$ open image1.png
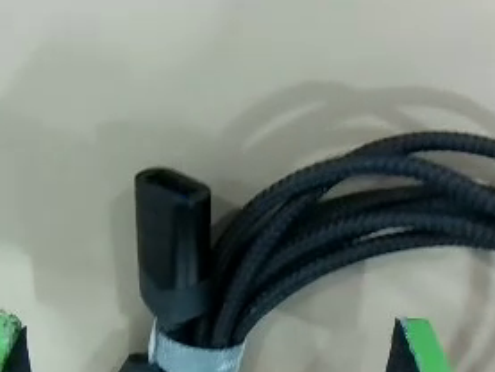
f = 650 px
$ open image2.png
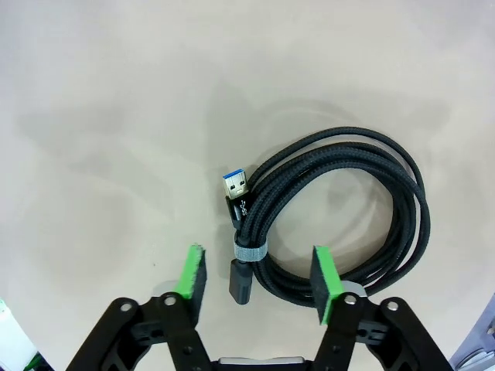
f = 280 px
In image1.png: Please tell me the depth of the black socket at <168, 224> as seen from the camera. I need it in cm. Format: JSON {"answer_cm": 13.3}
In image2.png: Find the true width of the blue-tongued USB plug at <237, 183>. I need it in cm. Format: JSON {"answer_cm": 1.3}
